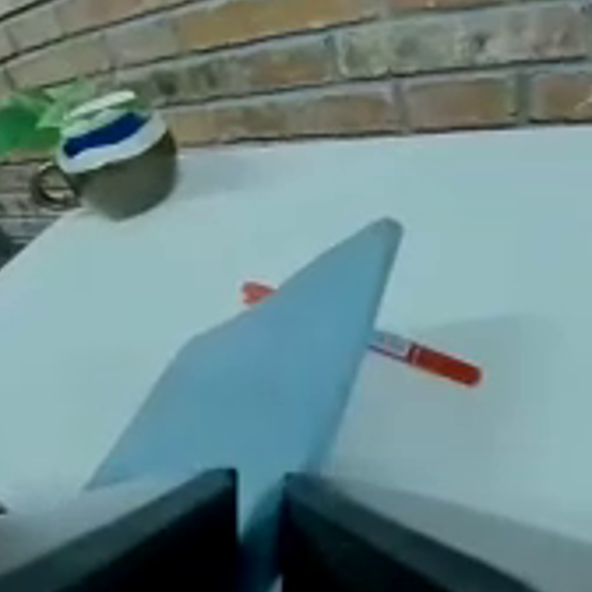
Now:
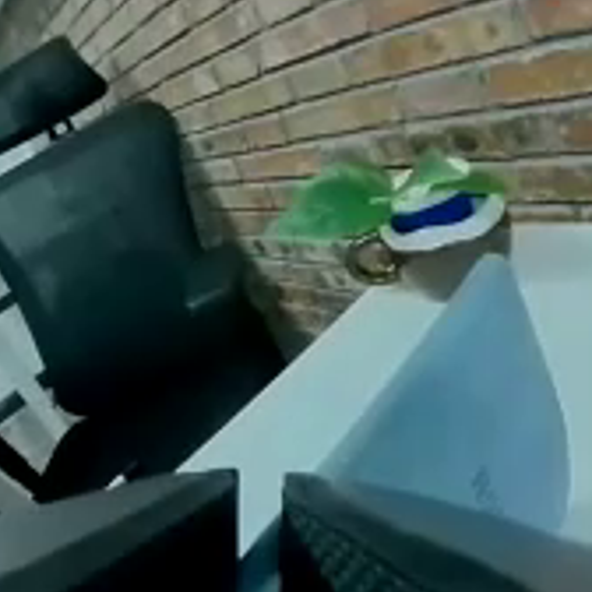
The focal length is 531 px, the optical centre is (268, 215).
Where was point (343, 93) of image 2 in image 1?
[58, 43]
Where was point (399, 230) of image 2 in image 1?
[69, 153]
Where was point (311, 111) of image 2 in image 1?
[31, 61]
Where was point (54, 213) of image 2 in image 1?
out of view
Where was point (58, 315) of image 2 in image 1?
out of view
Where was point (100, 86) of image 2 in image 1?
out of view
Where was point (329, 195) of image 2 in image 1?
out of view
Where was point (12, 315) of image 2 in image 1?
out of view
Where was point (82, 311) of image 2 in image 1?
out of view
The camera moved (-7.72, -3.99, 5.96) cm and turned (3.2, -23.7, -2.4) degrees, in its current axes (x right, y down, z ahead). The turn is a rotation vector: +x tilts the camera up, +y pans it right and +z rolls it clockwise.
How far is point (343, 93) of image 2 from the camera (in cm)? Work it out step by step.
In image 1: (58, 43)
Lens distortion: too large to triangulate
Depth by eye: about 70.4 cm
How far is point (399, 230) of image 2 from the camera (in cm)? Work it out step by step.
In image 1: (69, 153)
Lens distortion: too large to triangulate
Depth by eye: about 39.5 cm
